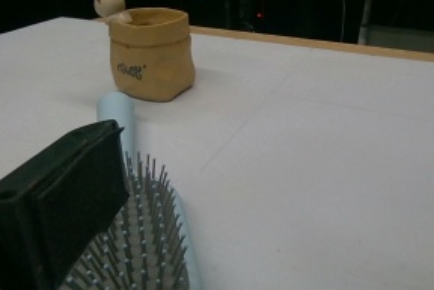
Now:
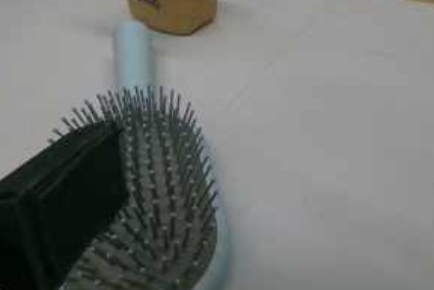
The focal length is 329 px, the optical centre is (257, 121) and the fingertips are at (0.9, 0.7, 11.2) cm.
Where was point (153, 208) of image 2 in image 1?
[125, 267]
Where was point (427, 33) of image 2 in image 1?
[389, 85]
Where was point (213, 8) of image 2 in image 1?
[191, 76]
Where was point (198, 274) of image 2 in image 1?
out of view
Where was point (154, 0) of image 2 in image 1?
[136, 72]
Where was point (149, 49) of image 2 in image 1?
[131, 116]
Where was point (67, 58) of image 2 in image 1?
[53, 130]
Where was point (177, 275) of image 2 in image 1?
out of view
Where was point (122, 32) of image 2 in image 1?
[106, 103]
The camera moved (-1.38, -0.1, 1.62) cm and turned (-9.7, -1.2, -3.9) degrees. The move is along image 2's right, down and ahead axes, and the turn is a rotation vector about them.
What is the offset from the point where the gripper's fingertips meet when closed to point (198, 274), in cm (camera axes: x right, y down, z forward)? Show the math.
Same point in image 1: out of view, so can't triangulate
Depth by eye ≈ 12.1 cm
Right of the camera = (x - centre x) × depth / focal length = (198 - 257) × 12.1 / 329 = -2.2 cm
Down from the camera = (y - centre y) × depth / focal length = (274 - 121) × 12.1 / 329 = 5.6 cm
Offset = (right, down, depth) - fingertips = (-2.2, 5.6, 12.1) - (0.9, 0.7, 11.2) = (-3.1, 4.9, 0.9) cm
If I closed now, would that point be between the fingertips? no
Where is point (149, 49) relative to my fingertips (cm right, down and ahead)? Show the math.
Same point in image 1: (131, 116)
Lens distortion: small, but the parallax is too slight for a reliable depth
Depth by eye ≈ 24.2 cm
Right of the camera = (x - centre x) × depth / focal length = (149 - 257) × 24.2 / 329 = -7.9 cm
Down from the camera = (y - centre y) × depth / focal length = (49 - 121) × 24.2 / 329 = -5.3 cm
Offset = (right, down, depth) - fingertips = (-7.9, -5.3, 24.2) - (0.9, 0.7, 11.2) = (-8.8, -6.0, 13.0) cm
If I closed now, would that point be between the fingertips? no
